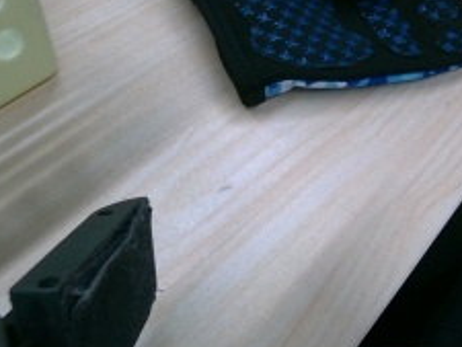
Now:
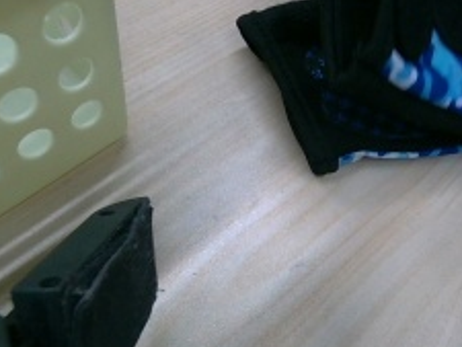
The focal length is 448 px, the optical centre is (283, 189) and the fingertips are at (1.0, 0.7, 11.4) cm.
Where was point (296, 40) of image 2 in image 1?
out of view
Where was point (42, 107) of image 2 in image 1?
out of view
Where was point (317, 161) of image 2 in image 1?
[244, 89]
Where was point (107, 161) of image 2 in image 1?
[39, 98]
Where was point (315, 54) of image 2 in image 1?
out of view
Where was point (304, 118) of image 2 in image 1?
[232, 50]
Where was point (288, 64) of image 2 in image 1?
[216, 2]
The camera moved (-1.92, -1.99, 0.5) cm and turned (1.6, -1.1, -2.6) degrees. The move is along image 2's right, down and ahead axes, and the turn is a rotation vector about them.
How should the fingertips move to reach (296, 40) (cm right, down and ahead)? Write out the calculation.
In image 1: out of view, so can't triangulate
Depth ~ 16.2 cm
Right of the camera = (x - centre x) * depth / focal length = (296 - 283) * 16.2 / 448 = 0.5 cm
Down from the camera = (y - centre y) * depth / focal length = (40 - 189) * 16.2 / 448 = -5.4 cm
From the fingertips = (right, down, depth) - fingertips = (0.5, -5.4, 16.2) - (1.0, 0.7, 11.4) = (-0.5, -6.1, 4.8) cm
Between the fingers? no
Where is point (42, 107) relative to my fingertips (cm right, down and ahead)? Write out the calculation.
In image 1: out of view, so can't triangulate
Depth ~ 10.5 cm
Right of the camera = (x - centre x) * depth / focal length = (42 - 283) * 10.5 / 448 = -5.6 cm
Down from the camera = (y - centre y) * depth / focal length = (107 - 189) * 10.5 / 448 = -1.9 cm
From the fingertips = (right, down, depth) - fingertips = (-5.6, -1.9, 10.5) - (1.0, 0.7, 11.4) = (-6.6, -2.6, -0.9) cm
Between the fingers? no
